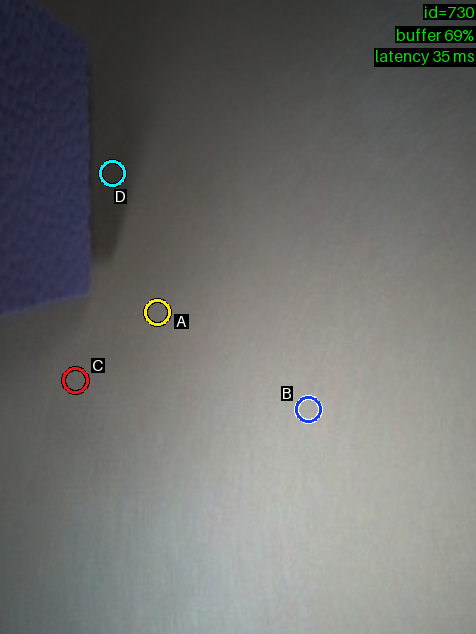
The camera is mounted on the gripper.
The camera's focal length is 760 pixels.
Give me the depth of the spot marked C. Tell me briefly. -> It's 7.5 inches away.
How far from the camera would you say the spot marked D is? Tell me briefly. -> The camera is 7.2 inches from the spot marked D.
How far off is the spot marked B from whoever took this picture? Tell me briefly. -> The depth is 7.4 inches.
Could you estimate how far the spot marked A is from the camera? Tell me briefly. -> About 7.4 inches from the camera.
